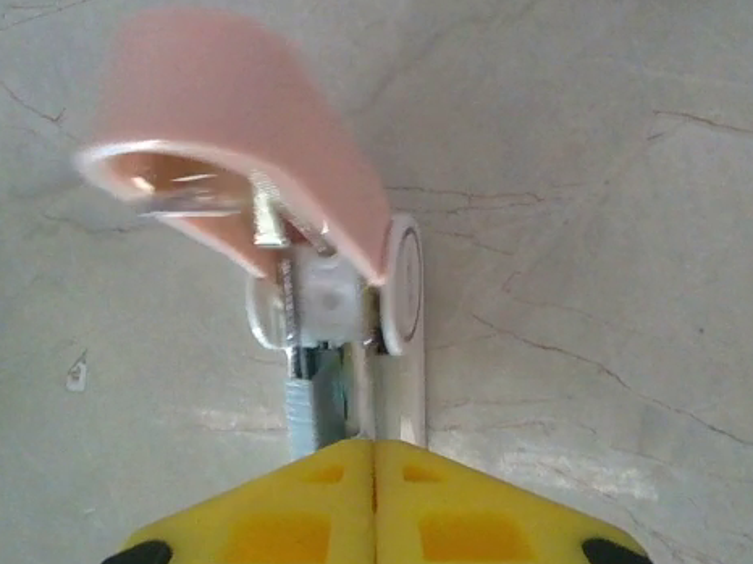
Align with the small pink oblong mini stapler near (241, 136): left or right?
left

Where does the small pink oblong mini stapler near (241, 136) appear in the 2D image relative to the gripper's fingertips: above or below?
above

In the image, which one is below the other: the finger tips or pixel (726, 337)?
the finger tips

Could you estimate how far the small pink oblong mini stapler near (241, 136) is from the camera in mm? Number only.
70

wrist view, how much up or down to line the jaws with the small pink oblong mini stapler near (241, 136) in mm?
up by 51

